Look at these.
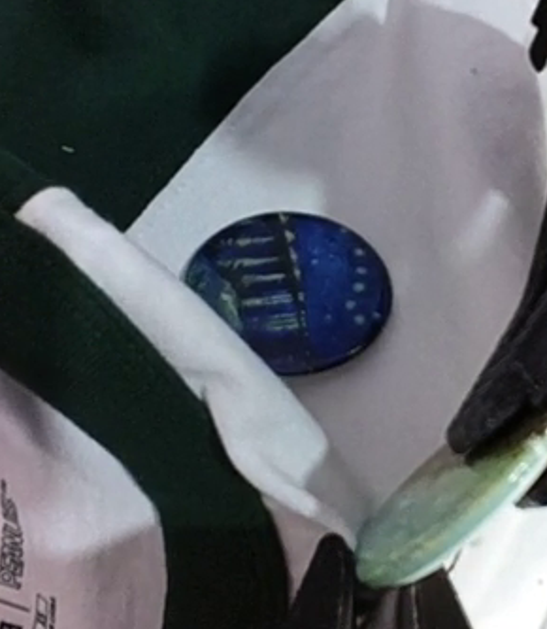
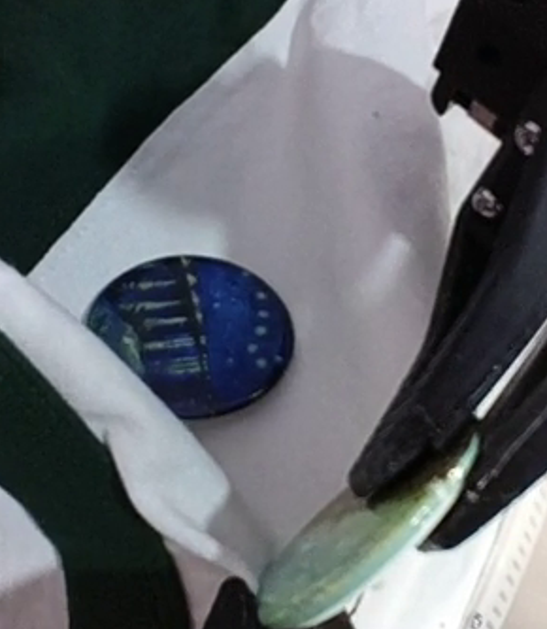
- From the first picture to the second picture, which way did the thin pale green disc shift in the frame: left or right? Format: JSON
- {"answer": "left"}
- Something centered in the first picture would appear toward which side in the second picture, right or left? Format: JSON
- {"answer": "left"}
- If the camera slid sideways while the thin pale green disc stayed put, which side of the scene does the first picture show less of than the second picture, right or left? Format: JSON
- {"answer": "right"}
